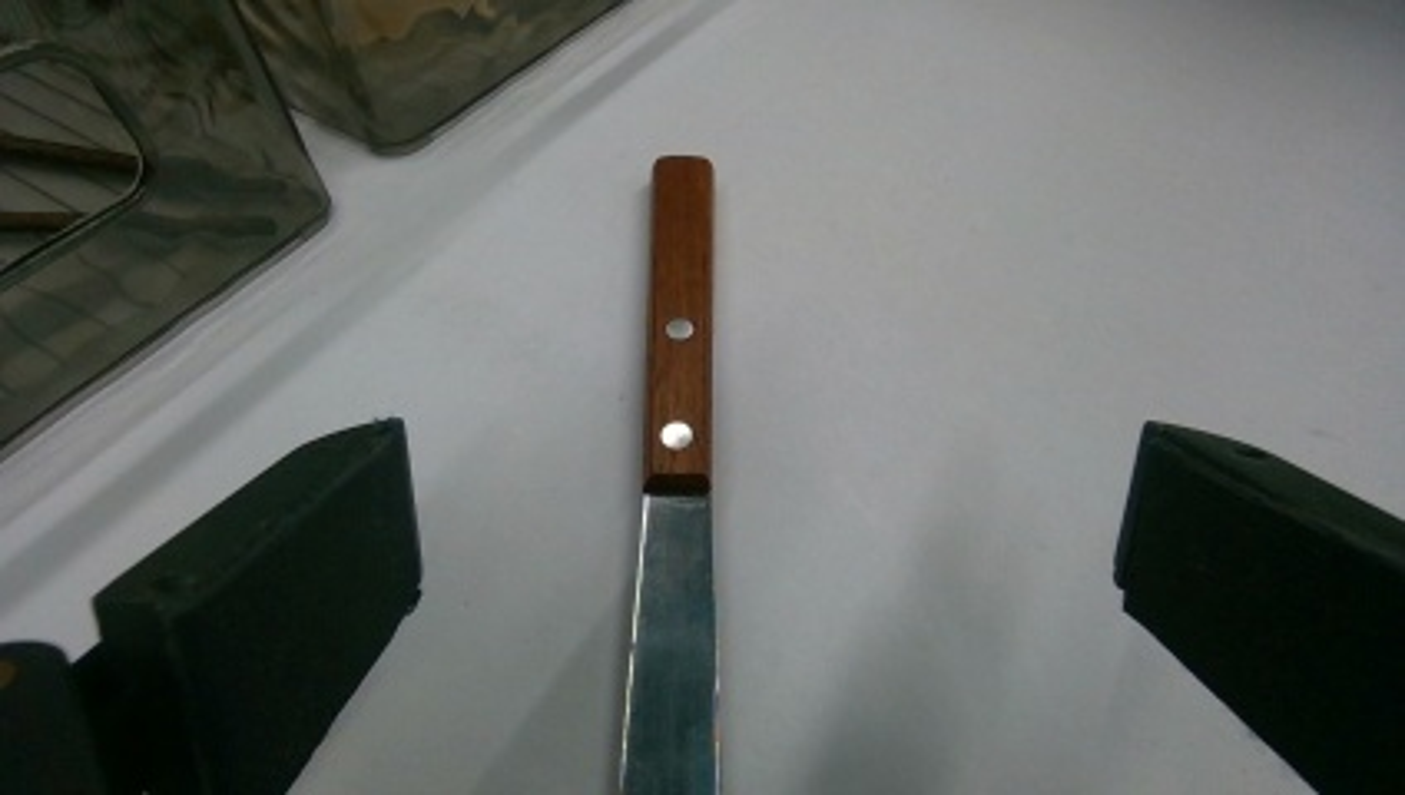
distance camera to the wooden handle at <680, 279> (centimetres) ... 16.3
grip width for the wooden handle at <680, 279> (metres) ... 0.013
